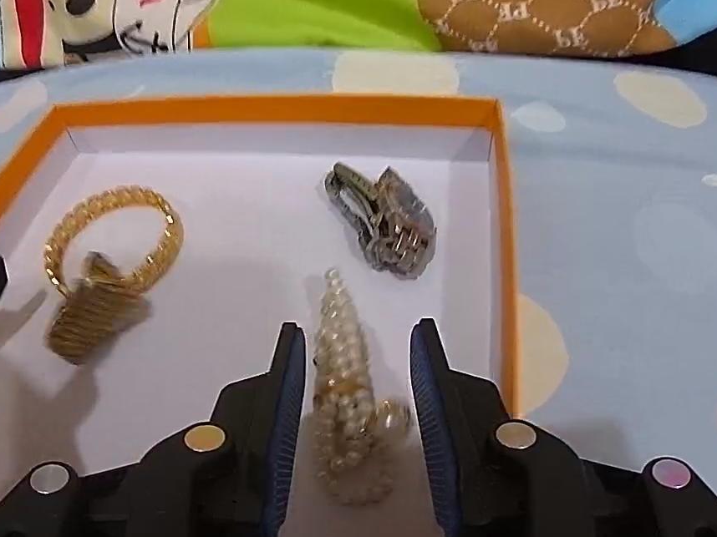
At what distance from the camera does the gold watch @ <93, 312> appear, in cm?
Roughly 15.7 cm from the viewpoint.
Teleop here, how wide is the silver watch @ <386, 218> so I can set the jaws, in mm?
roughly 25 mm
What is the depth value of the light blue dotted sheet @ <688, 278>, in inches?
6.1 in.
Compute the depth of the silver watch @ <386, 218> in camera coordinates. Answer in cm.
Approximately 17.3 cm.
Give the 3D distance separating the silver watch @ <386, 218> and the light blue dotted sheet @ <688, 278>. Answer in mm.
Just about 111 mm.
